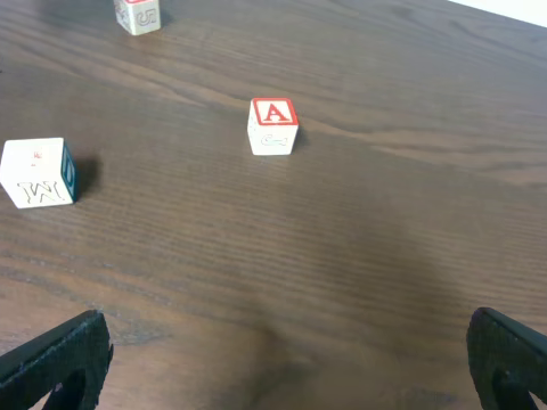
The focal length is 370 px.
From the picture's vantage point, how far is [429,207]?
27.6 cm

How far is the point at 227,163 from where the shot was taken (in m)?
0.269

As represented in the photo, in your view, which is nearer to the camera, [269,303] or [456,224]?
[269,303]

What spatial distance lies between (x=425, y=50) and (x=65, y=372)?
0.451 m

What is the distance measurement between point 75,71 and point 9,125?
0.236 ft

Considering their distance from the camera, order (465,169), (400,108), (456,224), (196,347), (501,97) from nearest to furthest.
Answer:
(196,347) → (456,224) → (465,169) → (400,108) → (501,97)

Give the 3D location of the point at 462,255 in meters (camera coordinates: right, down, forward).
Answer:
(0.133, 0.036, 0.255)

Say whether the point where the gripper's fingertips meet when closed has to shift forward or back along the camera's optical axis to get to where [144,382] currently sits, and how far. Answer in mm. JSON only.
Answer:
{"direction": "forward", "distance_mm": 85}

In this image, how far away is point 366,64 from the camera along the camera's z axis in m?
0.376

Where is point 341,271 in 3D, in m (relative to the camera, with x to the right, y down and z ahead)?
(0.043, 0.042, 0.232)

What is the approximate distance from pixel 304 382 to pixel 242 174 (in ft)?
0.461

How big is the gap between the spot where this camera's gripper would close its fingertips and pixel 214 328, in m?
0.115

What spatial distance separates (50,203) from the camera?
0.223 m

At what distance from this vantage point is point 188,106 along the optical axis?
0.297 metres

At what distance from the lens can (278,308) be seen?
0.694 ft

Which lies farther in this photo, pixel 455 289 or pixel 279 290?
pixel 455 289

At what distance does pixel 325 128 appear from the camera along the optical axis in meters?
0.308

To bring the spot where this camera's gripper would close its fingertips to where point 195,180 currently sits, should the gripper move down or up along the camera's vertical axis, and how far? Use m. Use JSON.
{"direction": "up", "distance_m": 0.051}

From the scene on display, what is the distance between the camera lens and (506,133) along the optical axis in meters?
0.348

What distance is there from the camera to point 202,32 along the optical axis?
0.360 metres

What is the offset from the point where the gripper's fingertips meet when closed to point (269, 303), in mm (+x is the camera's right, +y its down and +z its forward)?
(-4, 22, 118)

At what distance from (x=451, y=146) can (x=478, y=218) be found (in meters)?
0.077

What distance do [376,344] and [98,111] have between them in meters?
0.252

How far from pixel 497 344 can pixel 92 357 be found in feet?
0.310

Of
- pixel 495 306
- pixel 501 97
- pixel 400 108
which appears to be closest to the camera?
pixel 495 306

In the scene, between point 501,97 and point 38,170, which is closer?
point 38,170

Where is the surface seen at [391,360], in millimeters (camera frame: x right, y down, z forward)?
(66, 87, 204)
